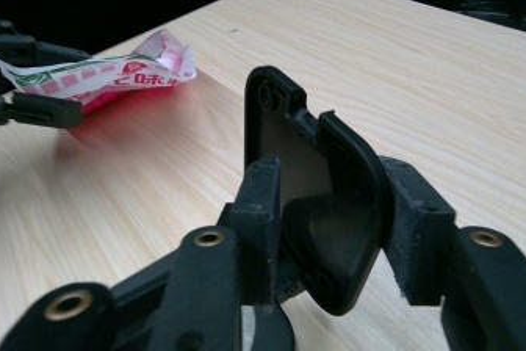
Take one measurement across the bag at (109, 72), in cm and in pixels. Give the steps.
Physical span ≈ 16.8 cm
Edge pixels: (12, 85), (192, 62)
Apparent span = sqrt((192 - 12)^2 + (85 - 62)^2) = 181 px
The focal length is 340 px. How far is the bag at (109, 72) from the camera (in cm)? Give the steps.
Depth = focal length * physical span / apparent span = 340 * 16.8 / 181 = 31.6 cm
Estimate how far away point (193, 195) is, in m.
0.28
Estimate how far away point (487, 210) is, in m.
0.25
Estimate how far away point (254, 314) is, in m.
0.13
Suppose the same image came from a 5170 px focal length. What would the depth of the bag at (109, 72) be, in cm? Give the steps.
Depth = focal length * physical span / apparent span = 5170 * 16.8 / 181 = 479.9 cm
